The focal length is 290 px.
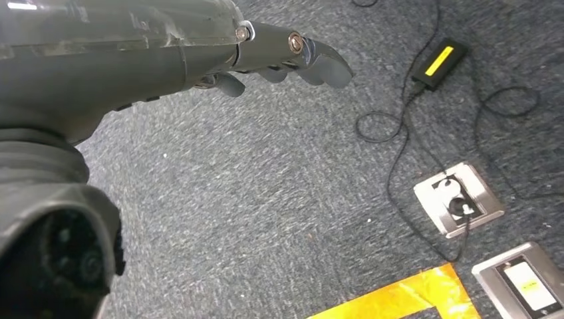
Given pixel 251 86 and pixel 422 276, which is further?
pixel 251 86

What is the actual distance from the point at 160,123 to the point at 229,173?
0.303 meters

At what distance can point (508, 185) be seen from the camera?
54.3 cm

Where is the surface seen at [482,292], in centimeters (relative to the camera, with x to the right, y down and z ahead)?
(35.0, 23.7, 49.6)

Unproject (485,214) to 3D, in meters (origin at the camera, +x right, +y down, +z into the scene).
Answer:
(0.379, 0.107, 0.529)

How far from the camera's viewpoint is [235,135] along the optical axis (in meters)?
0.745

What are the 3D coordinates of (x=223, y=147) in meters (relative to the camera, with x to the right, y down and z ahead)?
(-0.156, -0.026, 0.753)

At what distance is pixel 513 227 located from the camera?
20.44 inches

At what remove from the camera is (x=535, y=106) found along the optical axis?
0.590m

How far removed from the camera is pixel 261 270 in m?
0.620

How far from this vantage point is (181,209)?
74.4 centimetres

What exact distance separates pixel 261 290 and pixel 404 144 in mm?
438

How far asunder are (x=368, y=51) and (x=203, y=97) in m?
0.457

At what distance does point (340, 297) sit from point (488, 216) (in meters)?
0.317

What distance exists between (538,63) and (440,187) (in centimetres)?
36.9

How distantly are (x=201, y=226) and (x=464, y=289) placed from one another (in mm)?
566

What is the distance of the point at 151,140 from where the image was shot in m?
0.851

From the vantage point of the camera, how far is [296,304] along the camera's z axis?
0.577 meters

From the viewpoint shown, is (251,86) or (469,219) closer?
(469,219)

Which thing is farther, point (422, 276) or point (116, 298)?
point (116, 298)

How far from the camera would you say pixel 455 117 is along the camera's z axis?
0.605 meters
